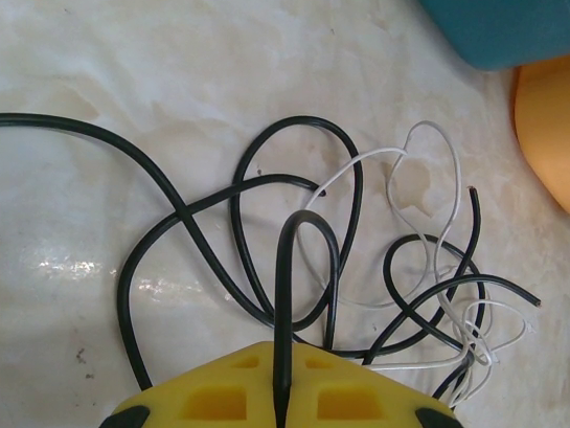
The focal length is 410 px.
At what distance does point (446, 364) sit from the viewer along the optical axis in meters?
0.197

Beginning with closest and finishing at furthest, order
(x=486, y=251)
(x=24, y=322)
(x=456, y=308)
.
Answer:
(x=24, y=322)
(x=456, y=308)
(x=486, y=251)

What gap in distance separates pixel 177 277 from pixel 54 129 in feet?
0.176

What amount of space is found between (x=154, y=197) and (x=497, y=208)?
0.218 meters

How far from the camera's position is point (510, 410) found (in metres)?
0.255

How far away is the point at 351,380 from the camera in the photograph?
7.3 cm

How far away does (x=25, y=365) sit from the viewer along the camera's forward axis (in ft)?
0.328

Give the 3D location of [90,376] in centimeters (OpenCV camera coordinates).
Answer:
(-5.2, 4.4, 10.9)

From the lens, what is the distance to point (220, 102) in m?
0.138

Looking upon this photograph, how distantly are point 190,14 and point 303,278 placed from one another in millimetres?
100

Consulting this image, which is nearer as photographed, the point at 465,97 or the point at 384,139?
the point at 384,139

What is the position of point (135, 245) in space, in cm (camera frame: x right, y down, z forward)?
(-4.3, 0.9, 11.8)

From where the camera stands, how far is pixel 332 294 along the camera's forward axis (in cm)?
15.9

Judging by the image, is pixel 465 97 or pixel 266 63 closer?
pixel 266 63

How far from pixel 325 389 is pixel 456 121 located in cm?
20.1

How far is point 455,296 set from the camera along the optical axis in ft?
0.729

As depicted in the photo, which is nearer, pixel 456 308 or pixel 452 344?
pixel 452 344

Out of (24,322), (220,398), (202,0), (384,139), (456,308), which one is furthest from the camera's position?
(456,308)

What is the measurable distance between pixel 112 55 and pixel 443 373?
0.678ft

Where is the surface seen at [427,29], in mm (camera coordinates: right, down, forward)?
(76, -98, 218)

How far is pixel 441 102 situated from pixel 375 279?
0.108 m

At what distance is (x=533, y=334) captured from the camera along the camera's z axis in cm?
28.2

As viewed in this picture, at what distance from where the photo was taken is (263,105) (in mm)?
149
